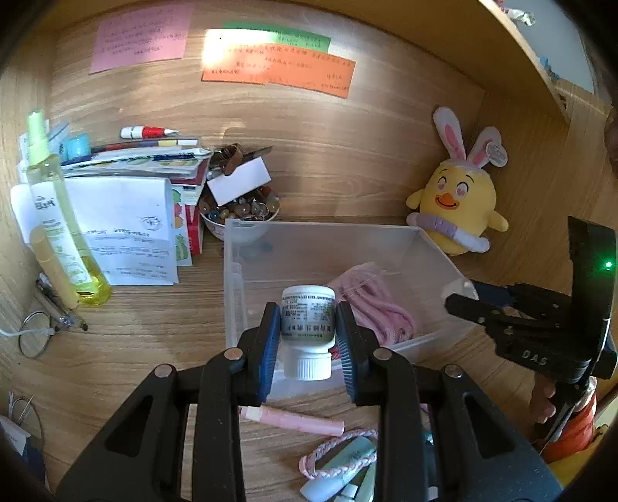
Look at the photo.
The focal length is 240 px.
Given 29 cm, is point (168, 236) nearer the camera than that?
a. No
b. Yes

b

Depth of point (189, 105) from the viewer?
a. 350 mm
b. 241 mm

b

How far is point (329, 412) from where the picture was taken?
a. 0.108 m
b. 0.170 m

b

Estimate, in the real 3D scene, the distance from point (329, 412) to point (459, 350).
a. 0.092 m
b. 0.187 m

b

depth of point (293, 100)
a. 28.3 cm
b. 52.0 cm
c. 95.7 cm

a

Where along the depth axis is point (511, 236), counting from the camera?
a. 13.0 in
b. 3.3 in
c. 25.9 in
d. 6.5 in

a

